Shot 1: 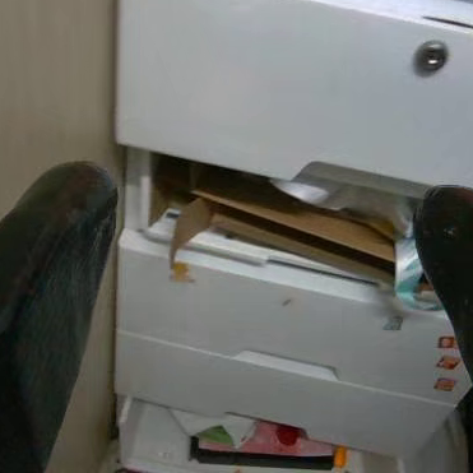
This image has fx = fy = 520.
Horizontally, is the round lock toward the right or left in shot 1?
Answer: Right
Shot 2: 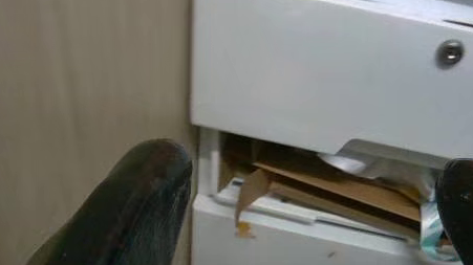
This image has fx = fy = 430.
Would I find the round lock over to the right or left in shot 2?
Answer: Right
